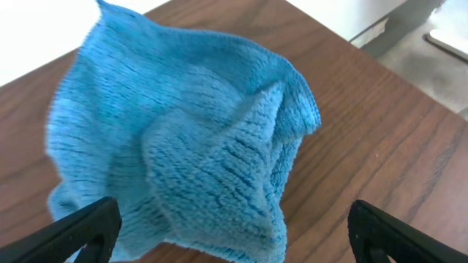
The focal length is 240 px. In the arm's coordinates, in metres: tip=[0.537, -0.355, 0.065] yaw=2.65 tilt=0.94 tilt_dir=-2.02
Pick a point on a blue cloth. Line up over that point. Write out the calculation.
Blue cloth: at (184, 112)
Spot straight below the gripper: (233, 222)
Gap right in the image ≈ -0.033 m
Gap up in the image ≈ 0.072 m
Image right, in the arm's axes = (cos(yaw), sin(yaw)) = (cos(2.65), sin(2.65)) = (-0.882, 0.472)
Image up, in the arm's axes = (-sin(yaw), cos(yaw)) = (-0.472, -0.882)
Move = gap right · image right + gap up · image up = -0.033 · (-0.882, 0.472) + 0.072 · (-0.472, -0.882) = (-0.005, -0.079) m
Goal = tip + move = (0.537, -0.355) + (-0.005, -0.079) = (0.532, -0.434) m
Distance to move = √((-0.005)² + (-0.079)²) = 0.079 m
Lined up already (within 0.02 m)? 0.079 ≥ 0.02, so no
